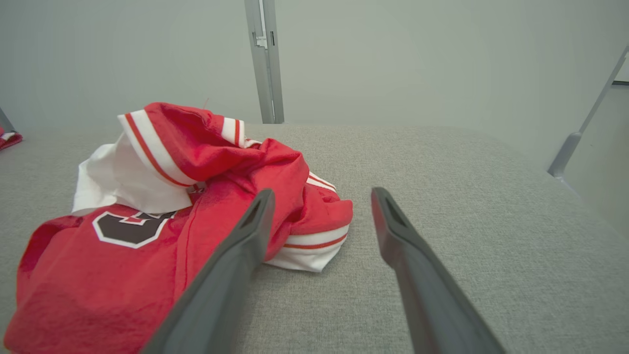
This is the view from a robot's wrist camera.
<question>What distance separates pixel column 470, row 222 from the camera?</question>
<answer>24.3 centimetres</answer>
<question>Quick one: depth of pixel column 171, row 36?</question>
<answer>65.7 centimetres</answer>
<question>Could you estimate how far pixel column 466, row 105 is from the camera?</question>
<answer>72.9 centimetres</answer>
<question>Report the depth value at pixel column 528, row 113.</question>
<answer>72.7 centimetres</answer>
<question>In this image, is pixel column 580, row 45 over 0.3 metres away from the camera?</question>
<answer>yes</answer>
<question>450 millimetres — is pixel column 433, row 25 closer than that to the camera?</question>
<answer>no</answer>
